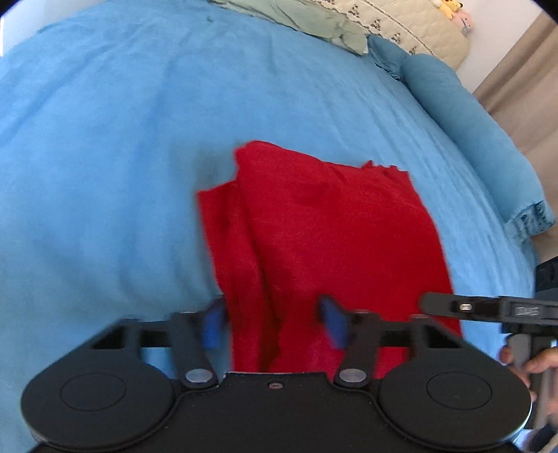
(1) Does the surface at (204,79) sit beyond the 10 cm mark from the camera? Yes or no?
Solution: Yes
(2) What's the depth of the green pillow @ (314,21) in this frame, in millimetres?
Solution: Approx. 688 mm
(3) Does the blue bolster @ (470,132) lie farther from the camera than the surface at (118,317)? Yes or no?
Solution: Yes
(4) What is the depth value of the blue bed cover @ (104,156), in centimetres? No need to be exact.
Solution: Approx. 15 cm
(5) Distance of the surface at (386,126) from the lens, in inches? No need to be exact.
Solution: Approx. 17 in
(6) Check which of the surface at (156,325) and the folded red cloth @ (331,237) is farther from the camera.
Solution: The folded red cloth @ (331,237)
